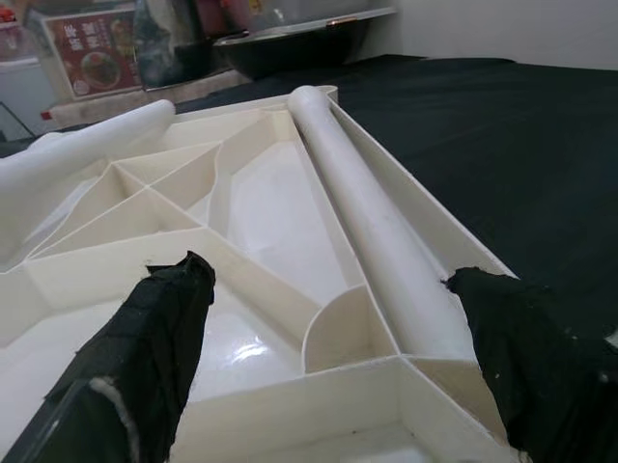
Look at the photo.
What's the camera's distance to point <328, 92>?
Depth: 41.9 cm.
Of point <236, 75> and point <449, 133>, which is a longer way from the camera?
I'd go with point <236, 75>.
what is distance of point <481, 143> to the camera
About 35.4 cm from the camera.
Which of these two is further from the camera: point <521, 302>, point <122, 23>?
Looks like point <122, 23>.
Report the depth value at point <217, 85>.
The camera is 101.7 cm from point <217, 85>.
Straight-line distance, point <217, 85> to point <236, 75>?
Just about 5.5 cm.
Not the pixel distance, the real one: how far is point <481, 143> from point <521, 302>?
Just about 31.8 cm.
